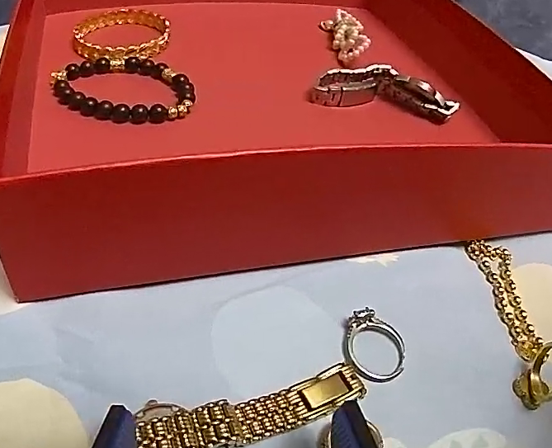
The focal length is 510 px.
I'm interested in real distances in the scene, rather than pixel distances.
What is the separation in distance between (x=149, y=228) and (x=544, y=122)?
19.9 cm

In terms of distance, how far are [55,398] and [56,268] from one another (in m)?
0.04

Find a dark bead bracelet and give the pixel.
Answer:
(122, 93)

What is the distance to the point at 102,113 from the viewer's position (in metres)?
0.22

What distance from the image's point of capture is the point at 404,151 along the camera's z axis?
15.0cm

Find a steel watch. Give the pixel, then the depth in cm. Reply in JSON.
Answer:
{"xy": [385, 93], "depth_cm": 27.4}

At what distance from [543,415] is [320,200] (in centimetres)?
10.7

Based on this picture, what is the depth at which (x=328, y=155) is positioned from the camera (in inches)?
5.60

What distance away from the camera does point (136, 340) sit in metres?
0.15

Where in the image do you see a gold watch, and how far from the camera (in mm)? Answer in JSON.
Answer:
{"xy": [247, 418], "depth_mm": 134}

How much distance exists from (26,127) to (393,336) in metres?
0.17

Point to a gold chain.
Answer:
(510, 295)

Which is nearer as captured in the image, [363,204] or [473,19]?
[363,204]

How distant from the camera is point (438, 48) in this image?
0.30 metres

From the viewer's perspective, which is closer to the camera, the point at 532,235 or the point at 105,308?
the point at 105,308

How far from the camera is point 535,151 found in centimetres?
16.9

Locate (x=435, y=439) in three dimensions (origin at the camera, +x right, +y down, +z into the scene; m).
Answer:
(0.049, 0.063, 0.140)

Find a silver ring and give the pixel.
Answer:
(371, 346)

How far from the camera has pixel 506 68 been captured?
0.25 meters

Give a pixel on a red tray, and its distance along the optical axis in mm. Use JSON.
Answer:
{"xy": [283, 225], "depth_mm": 158}

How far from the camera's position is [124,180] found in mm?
126

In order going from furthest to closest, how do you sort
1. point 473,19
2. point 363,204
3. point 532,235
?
point 473,19
point 532,235
point 363,204

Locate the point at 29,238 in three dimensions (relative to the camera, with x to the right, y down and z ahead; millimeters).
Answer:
(-67, 2, 129)
